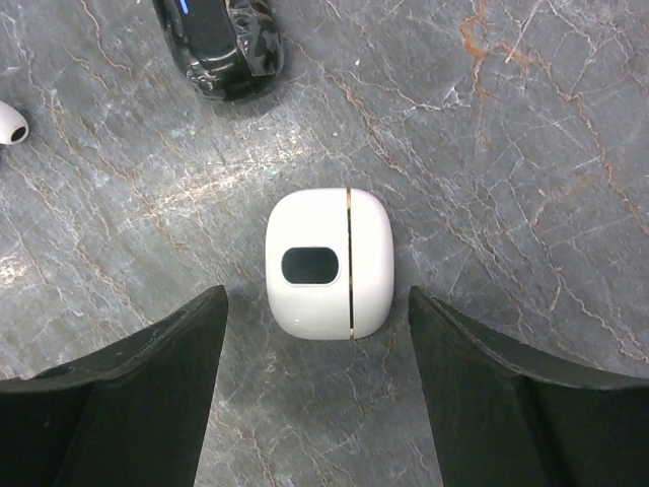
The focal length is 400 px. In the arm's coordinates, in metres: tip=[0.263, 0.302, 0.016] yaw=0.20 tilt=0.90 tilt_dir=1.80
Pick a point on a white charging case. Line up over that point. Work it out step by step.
White charging case: at (330, 249)
Where the gripper would land: (317, 299)
Gap right in the image ≈ 0.005 m
Gap up in the image ≈ 0.018 m
Image right, in the arm's axes = (cos(yaw), sin(yaw)) = (cos(0.20), sin(0.20)) = (0.980, 0.199)
Image up, in the arm's axes = (-sin(yaw), cos(yaw)) = (-0.199, 0.980)
Move = gap right × image right + gap up × image up = 0.005 × (0.980, 0.199) + 0.018 × (-0.199, 0.980) = (0.001, 0.019) m
New position = tip + move = (0.263, 0.302) + (0.001, 0.019) = (0.264, 0.321) m
Distance to move = √(0.001² + 0.019²) = 0.019 m
Lined up to begin with (within 0.02 m)? 0.019 < 0.02, so yes
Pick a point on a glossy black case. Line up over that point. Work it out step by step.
Glossy black case: at (224, 43)
Where the gripper would land: (317, 299)
Gap right in the image ≈ -0.030 m
Gap up in the image ≈ 0.087 m
Image right, in the arm's axes = (cos(yaw), sin(yaw)) = (cos(0.20), sin(0.20)) = (0.980, 0.199)
Image up, in the arm's axes = (-sin(yaw), cos(yaw)) = (-0.199, 0.980)
Move = gap right × image right + gap up × image up = -0.030 × (0.980, 0.199) + 0.087 × (-0.199, 0.980) = (-0.047, 0.079) m
New position = tip + move = (0.263, 0.302) + (-0.047, 0.079) = (0.216, 0.381) m
Distance to move = √((-0.047)² + 0.079²) = 0.092 m
Lined up to begin with (within 0.02 m)? 0.092 ≥ 0.02, so no
